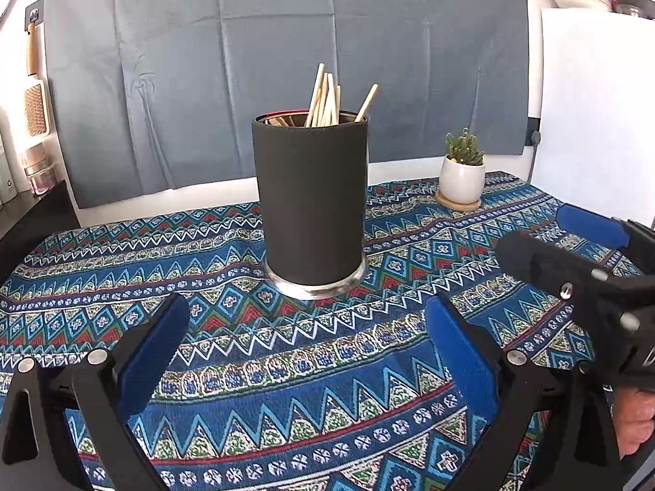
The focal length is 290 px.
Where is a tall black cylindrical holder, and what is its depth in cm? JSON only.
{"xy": [313, 198], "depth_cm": 24.3}
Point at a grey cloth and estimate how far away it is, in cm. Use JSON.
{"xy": [283, 46], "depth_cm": 46.5}
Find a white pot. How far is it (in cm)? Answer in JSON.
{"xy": [463, 179], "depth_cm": 41.0}
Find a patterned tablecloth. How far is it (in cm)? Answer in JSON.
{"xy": [259, 389], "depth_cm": 19.0}
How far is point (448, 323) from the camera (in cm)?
8.8
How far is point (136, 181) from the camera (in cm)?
51.7
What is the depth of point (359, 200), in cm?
26.8
